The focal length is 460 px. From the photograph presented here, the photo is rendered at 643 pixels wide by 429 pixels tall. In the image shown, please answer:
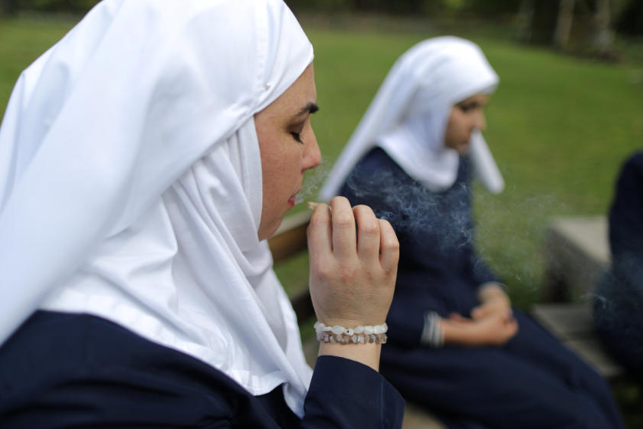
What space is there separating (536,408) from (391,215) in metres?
1.28

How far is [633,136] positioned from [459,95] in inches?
378

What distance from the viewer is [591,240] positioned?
12.6 ft

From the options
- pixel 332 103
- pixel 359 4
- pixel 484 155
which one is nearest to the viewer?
pixel 484 155

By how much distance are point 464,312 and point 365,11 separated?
42.5 metres

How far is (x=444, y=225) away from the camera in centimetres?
203

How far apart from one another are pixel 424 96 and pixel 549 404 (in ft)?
6.37

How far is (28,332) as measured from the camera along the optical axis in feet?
3.20

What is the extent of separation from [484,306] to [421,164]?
913 millimetres

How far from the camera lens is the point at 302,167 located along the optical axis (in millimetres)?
1394

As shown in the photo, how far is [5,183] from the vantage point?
1176 millimetres

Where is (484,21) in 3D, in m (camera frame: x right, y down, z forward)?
(11.41, -13.53, 31.80)

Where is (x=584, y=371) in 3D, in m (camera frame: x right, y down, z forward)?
(1.40, 0.84, 2.47)

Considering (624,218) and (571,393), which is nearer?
(571,393)

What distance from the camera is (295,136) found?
4.53ft

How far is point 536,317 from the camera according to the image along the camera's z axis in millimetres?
3387

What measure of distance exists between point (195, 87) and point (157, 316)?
560 millimetres

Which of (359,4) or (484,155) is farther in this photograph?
(359,4)

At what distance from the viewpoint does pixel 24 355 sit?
94 cm

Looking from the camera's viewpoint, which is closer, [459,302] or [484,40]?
[459,302]

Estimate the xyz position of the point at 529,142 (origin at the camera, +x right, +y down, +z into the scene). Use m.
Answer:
(4.65, -1.60, 10.20)

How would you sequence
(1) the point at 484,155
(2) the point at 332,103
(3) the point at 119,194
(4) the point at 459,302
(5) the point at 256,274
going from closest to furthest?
(3) the point at 119,194 → (5) the point at 256,274 → (4) the point at 459,302 → (1) the point at 484,155 → (2) the point at 332,103

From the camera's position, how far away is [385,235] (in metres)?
1.25
